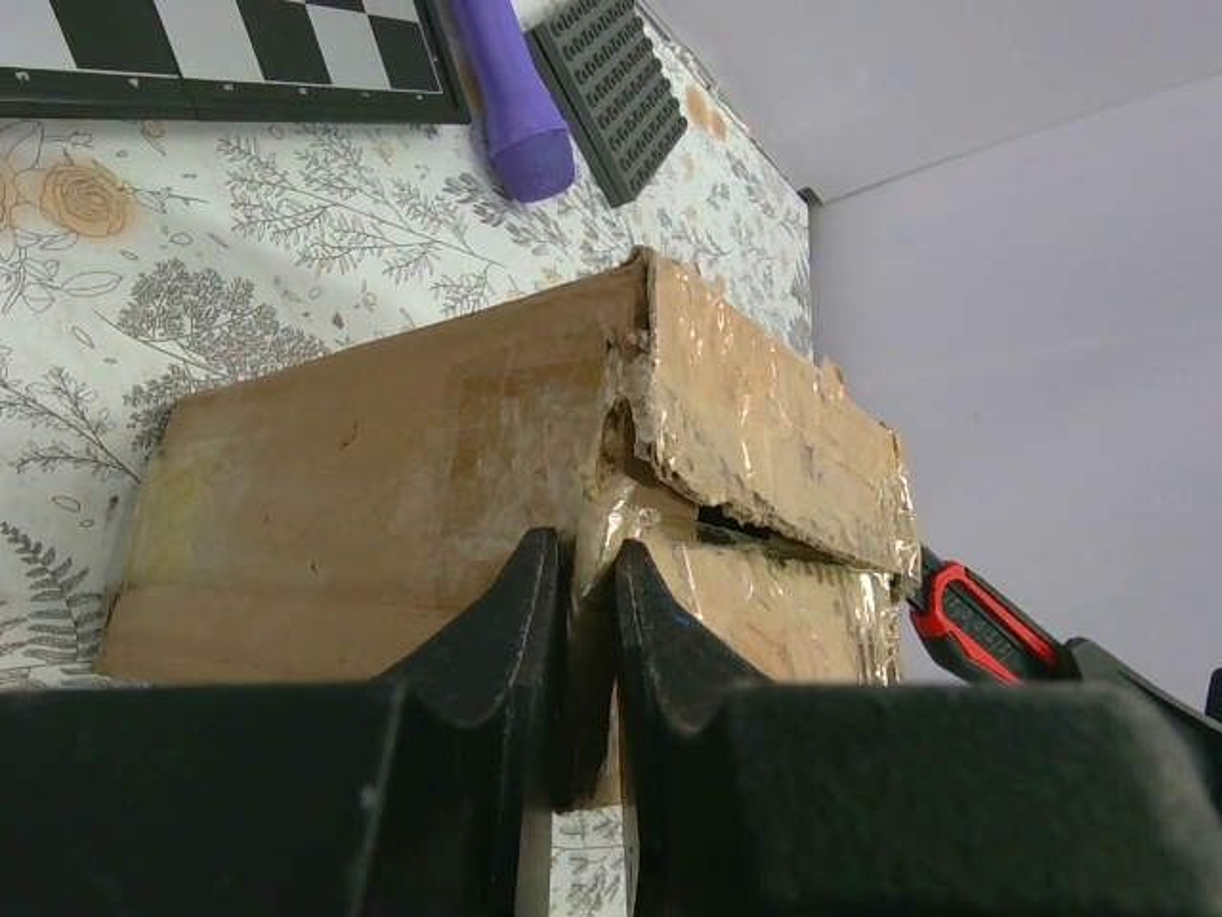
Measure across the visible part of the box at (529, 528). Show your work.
Actual size ≈ 27.1 cm
Edges: (103, 645), (888, 430)
Apparent size = sqrt((888 - 103)^2 + (645 - 430)^2) = 814 px
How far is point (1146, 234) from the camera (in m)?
0.701
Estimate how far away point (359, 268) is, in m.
0.361
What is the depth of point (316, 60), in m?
0.328
